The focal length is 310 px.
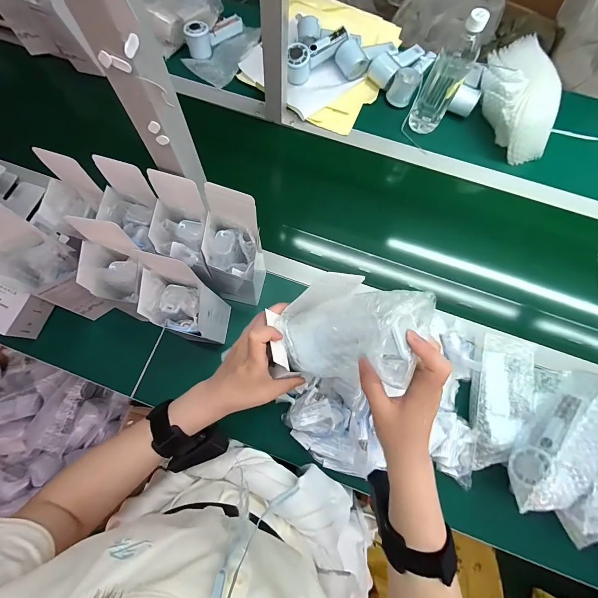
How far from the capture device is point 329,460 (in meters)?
0.52

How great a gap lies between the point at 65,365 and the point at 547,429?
82.0cm

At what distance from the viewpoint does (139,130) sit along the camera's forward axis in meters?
0.31

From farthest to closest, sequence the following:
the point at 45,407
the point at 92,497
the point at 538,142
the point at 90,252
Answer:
1. the point at 45,407
2. the point at 538,142
3. the point at 90,252
4. the point at 92,497

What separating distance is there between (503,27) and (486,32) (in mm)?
205

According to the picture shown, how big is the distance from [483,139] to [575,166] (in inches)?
10.83

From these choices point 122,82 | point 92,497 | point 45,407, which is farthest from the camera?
point 45,407

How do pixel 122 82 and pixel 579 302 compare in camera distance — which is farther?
pixel 579 302

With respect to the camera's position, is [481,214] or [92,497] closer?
[92,497]

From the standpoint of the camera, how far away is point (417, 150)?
0.69m

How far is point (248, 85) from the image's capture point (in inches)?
28.82

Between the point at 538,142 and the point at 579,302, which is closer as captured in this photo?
the point at 538,142

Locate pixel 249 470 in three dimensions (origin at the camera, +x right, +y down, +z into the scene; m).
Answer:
(-0.065, 0.223, 0.409)

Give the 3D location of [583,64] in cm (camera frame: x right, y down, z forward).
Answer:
(98.5, -81.6, 111.3)

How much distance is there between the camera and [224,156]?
65.4 centimetres

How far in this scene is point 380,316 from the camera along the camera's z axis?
259 mm

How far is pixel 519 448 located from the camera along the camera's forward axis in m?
0.48

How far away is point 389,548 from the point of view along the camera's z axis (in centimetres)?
31.5

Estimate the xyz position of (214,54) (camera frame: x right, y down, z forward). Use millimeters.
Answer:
(-208, -596, 730)

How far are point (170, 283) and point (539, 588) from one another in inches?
59.65

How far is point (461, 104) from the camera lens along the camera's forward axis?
69.0 cm

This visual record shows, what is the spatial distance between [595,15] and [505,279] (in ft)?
3.22

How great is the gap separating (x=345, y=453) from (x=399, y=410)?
0.886 ft
